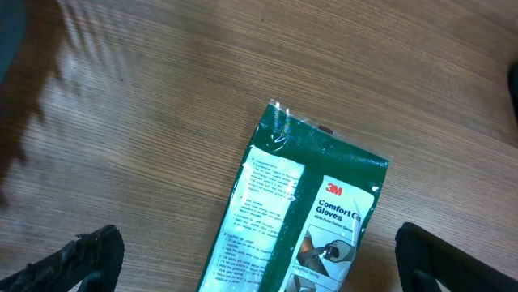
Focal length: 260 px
measured fingertip distance to the packet: 14.8 centimetres
